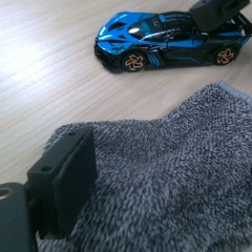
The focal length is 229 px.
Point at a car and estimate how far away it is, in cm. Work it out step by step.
Position in the image: (172, 40)
Edges: (96, 42), (245, 42)
Size in the image = 245 - 96 = 149 px
Physical size ≈ 13.9 cm
Distance from the camera = focal length · physical size / size in the image = 229 · 13.9 / 149 = 21.4 cm
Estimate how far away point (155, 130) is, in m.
0.16
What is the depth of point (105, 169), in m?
0.12
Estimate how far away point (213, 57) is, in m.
0.22
